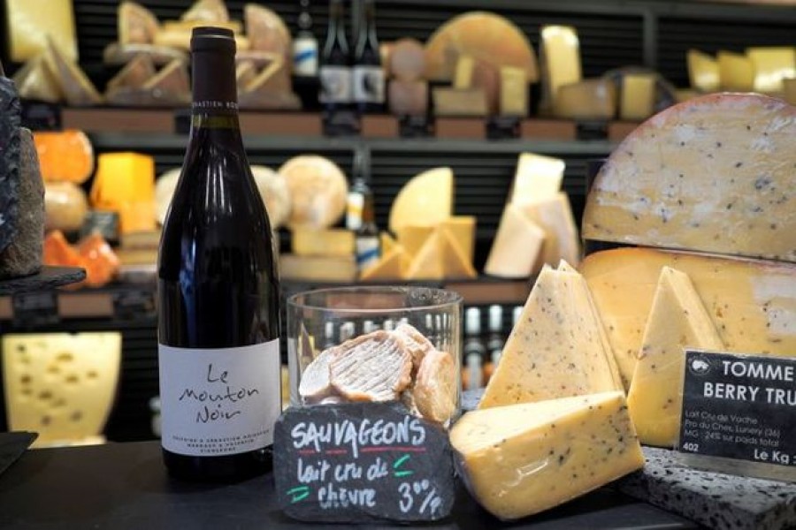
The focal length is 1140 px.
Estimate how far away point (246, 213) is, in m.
0.81
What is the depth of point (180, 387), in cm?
74.8
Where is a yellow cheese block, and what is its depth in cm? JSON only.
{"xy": [544, 450], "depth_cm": 70.1}
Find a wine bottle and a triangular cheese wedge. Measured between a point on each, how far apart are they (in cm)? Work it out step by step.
Wine bottle: at (218, 292), depth ≈ 77.8 cm
Triangular cheese wedge: at (668, 357), depth ≈ 78.3 cm
Gap across the image ≈ 31.0 cm
Depth gap = 78.3 - 77.8 = 0.5 cm
Straight-line distance = √(gap across the image² + depth gap²) = √(31.0² + 0.5²) = 31.0 cm
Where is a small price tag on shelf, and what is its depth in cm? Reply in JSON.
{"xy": [362, 465], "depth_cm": 68.9}
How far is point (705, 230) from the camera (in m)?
0.81
